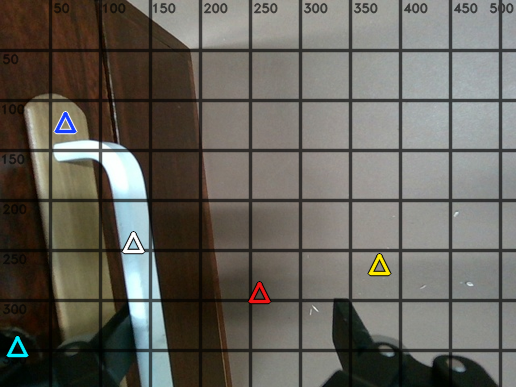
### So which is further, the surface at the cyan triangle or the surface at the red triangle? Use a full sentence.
In this photo, of the surface at the cyan triangle and the surface at the red triangle, the more distant one is the surface at the red triangle.

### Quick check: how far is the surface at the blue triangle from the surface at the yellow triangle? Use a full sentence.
distance from the surface at the blue triangle to the surface at the yellow triangle is roughly 0.232 m

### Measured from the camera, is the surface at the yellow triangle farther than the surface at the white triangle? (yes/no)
yes

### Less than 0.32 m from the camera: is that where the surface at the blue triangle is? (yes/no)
yes

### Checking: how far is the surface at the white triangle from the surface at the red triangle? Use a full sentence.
The distance separating the surface at the white triangle and the surface at the red triangle is roughly 0.180 m.

